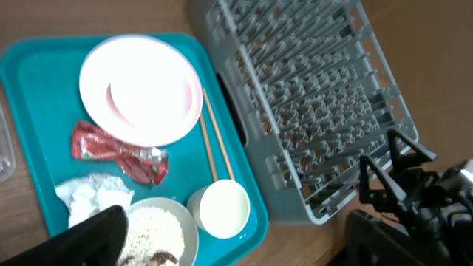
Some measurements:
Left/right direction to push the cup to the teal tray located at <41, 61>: left.
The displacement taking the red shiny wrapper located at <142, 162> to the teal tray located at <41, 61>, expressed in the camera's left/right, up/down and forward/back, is 13.4 cm left, 14.2 cm up and 1.9 cm back.
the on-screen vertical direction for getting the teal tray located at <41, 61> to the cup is down
